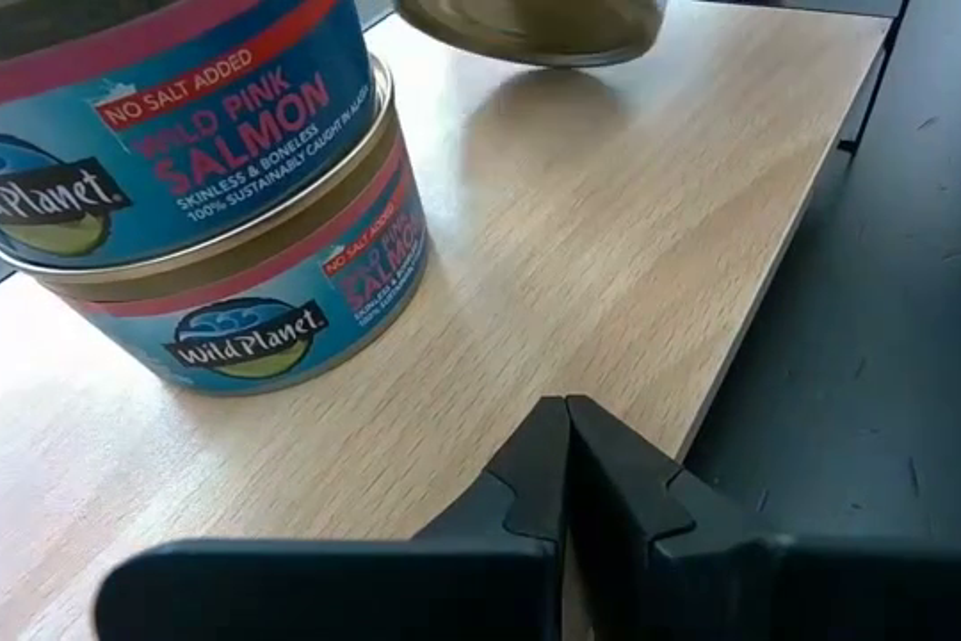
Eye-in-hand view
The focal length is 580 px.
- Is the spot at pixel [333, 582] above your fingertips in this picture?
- no
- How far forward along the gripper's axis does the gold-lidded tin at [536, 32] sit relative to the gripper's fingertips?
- around 126 mm
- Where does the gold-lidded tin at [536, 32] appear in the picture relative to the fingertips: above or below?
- above
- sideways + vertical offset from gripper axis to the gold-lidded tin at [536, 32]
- left by 4 mm and up by 83 mm
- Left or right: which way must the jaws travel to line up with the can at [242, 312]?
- left
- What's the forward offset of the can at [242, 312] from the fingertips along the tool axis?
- around 35 mm
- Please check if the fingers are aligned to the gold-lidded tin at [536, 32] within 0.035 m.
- no
